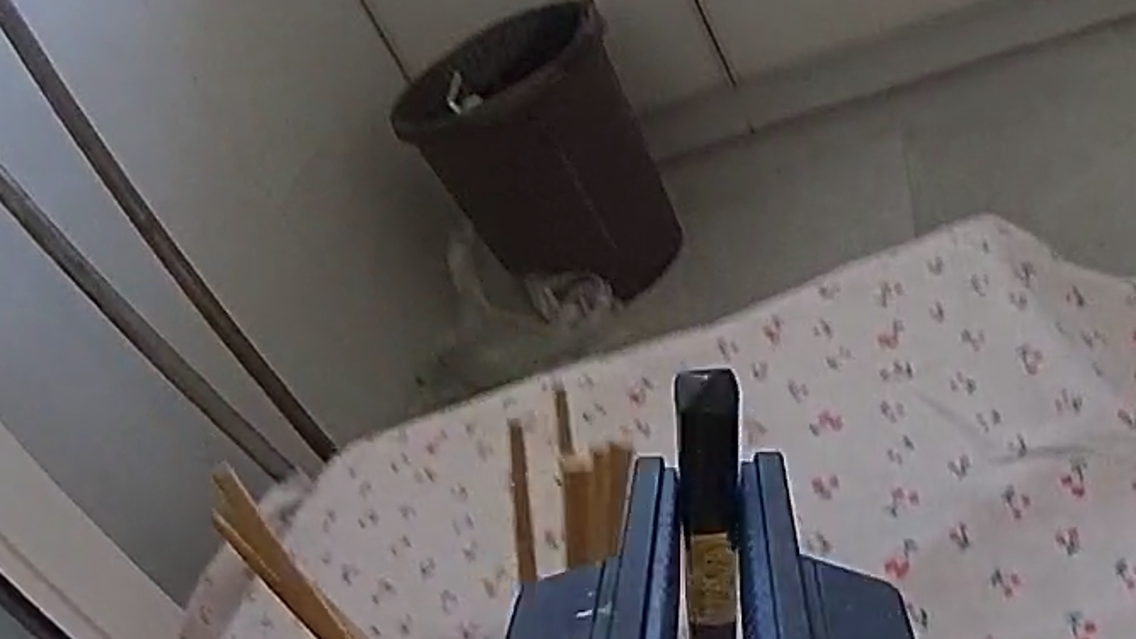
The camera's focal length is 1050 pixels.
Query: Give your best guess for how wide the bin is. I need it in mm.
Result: 216
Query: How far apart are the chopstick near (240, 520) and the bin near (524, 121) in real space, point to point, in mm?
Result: 732
